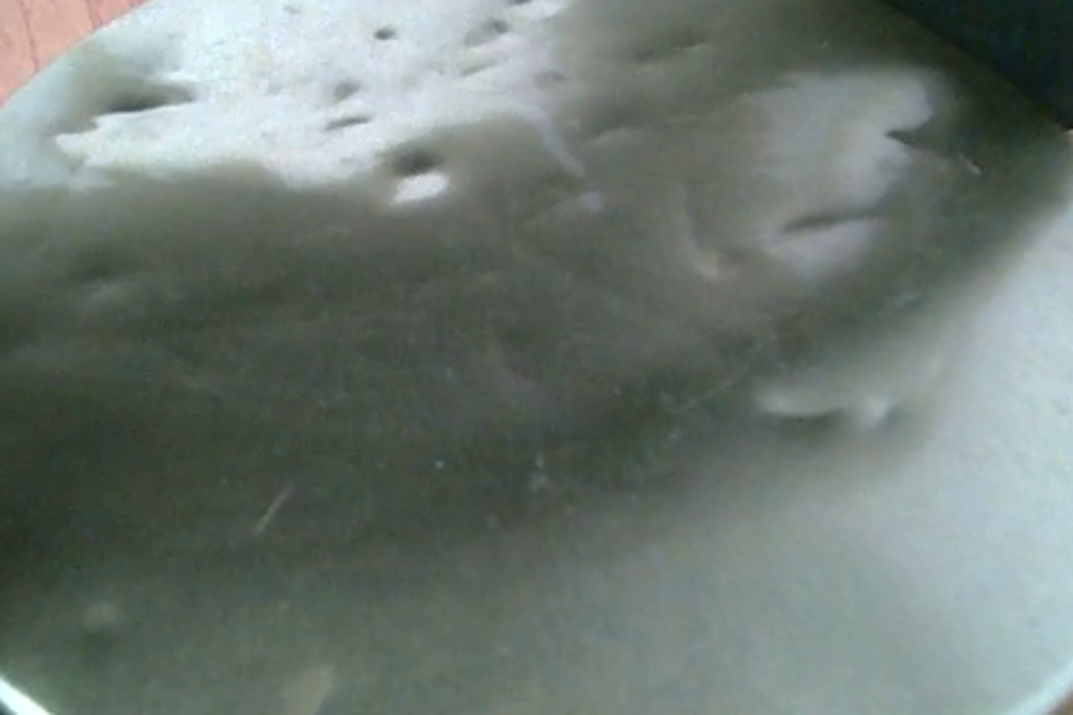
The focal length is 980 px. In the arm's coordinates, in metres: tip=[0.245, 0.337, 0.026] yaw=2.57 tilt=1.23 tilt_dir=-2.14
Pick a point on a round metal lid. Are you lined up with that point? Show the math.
Round metal lid: pixel (515, 400)
Where the gripper would land, going straight down: (518, 671)
Error right in the picture ≈ 0.001 m
Error up in the picture ≈ -0.007 m (measured parallel to the ground, though from here the point appears above the landing spot)
Picture right, in the arm's axes = (cos(yaw), sin(yaw)) = (cos(2.57), sin(2.57)) = (-0.841, 0.541)
Picture up, in the arm's axes = (-sin(yaw), cos(yaw)) = (-0.541, -0.841)
Move = error right × picture right + error up × picture up = 0.001 × (-0.841, 0.541) + (-0.007) × (-0.541, -0.841) = (0.003, 0.006) m
New position = tip + move = (0.245, 0.337) + (0.003, 0.006) = (0.248, 0.343) m
Length of the move = √(0.003² + 0.006²) = 0.007 m
Lined up (within 0.02 m)? 0.007 < 0.02, so yes
